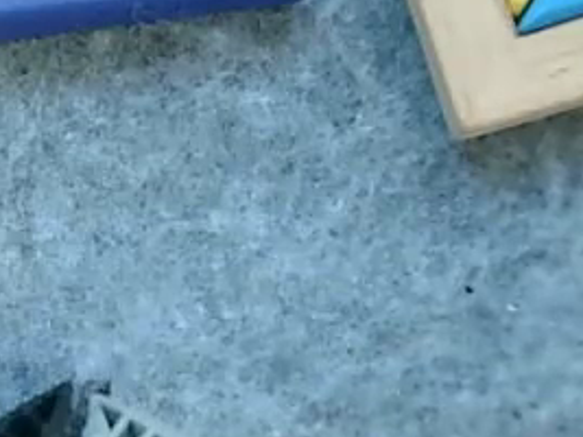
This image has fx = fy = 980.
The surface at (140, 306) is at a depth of 5.2in.
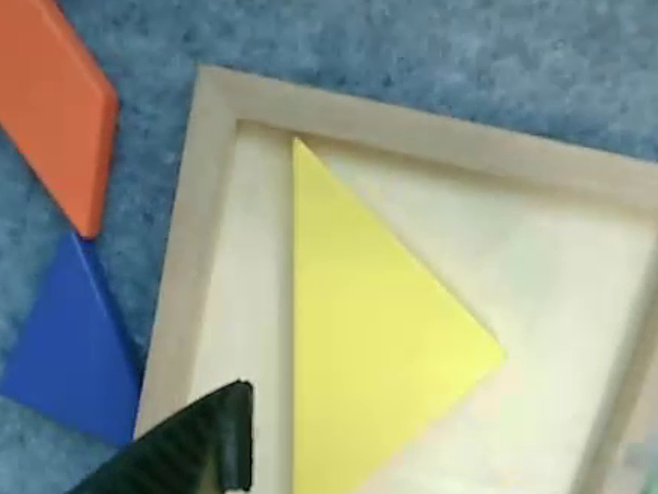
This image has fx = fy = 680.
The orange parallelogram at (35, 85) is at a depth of 5.9in.
